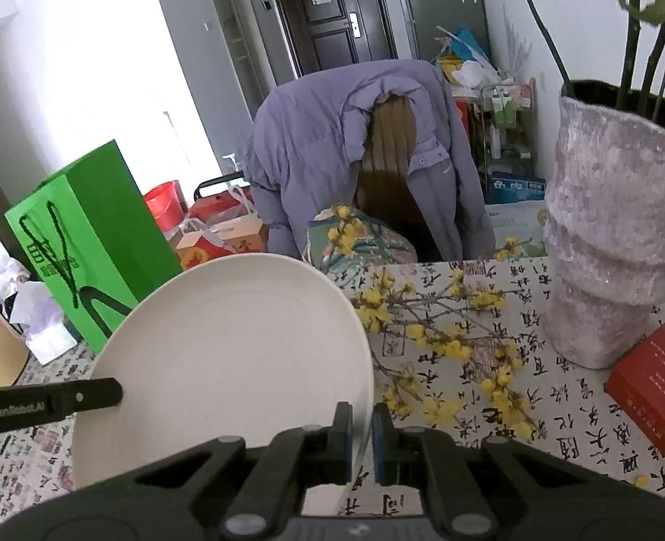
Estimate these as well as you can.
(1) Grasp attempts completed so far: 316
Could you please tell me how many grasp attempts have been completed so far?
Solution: 316 grasp attempts
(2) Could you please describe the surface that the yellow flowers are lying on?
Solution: They are lying on a pale surface printed with dark written characters.
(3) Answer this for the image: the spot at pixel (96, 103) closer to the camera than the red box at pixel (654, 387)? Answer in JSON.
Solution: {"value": false}
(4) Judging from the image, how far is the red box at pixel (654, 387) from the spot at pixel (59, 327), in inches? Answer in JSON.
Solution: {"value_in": 33.3}
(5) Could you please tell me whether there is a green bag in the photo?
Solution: Yes, there is.
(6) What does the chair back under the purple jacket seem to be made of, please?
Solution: It seems to be wood.
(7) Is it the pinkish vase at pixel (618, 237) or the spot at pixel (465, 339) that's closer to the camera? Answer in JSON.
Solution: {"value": "pinkish vase at pixel (618, 237)"}
